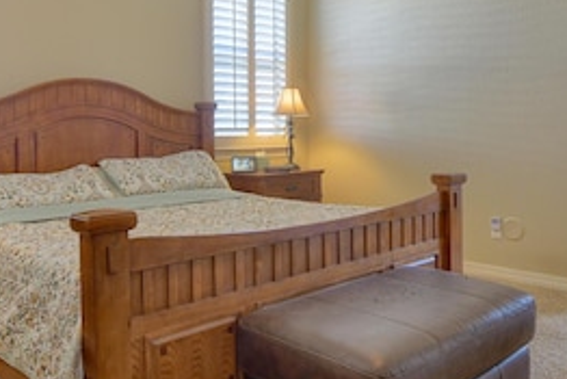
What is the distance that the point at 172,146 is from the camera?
4159mm

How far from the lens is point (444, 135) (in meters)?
4.30

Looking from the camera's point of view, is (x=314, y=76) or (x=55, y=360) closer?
(x=55, y=360)

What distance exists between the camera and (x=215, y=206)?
10.7 feet

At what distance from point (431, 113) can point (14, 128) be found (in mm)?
2925

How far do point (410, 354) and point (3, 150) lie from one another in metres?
2.73

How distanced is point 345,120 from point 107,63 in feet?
6.90

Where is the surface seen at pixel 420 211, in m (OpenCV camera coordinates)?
(0.66, 0.09, 2.77)

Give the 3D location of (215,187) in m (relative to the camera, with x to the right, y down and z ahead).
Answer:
(-0.45, -0.03, 3.82)

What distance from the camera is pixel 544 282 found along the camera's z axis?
387 cm

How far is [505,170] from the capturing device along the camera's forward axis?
13.1ft

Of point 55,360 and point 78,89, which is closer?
point 55,360

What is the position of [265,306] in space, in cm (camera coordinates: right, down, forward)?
(-6, 40, 205)

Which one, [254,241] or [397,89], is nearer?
[254,241]

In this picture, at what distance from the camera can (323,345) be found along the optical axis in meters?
1.72

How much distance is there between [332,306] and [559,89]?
2.56m

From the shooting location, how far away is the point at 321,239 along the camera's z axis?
90.2 inches

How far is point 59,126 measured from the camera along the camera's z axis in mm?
3599

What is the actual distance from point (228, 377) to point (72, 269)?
632 millimetres

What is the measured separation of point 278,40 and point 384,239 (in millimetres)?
2900

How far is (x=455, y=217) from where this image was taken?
2.87 m

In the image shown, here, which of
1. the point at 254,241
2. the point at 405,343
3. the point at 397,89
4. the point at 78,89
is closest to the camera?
the point at 405,343

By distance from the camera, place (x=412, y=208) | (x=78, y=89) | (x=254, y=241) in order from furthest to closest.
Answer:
(x=78, y=89) → (x=412, y=208) → (x=254, y=241)
